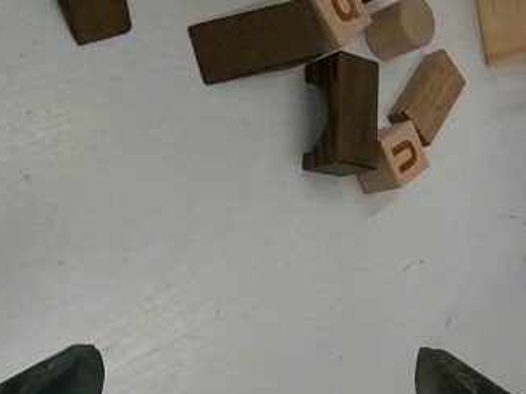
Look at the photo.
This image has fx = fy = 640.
> Please find the distance between the tan block seen at (404, 162) and the gripper's fingertips. Report lengths in millimeters.
241
